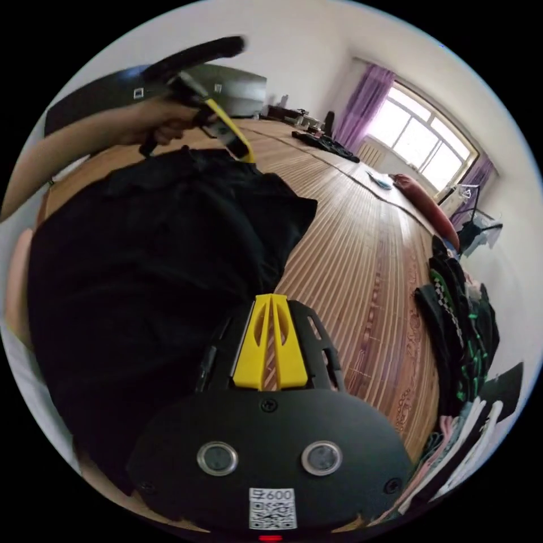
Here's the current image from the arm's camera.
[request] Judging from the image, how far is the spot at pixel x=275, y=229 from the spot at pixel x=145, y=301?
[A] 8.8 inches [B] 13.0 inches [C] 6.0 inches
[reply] A
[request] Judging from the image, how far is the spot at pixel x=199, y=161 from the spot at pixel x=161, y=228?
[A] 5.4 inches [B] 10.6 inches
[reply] B
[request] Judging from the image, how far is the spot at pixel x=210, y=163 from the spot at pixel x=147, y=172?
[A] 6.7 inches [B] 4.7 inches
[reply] A
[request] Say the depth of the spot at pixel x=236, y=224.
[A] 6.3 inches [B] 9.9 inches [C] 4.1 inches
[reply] B
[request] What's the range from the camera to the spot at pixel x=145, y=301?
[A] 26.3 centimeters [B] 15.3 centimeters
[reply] B
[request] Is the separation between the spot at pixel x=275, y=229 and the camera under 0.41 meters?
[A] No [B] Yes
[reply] B
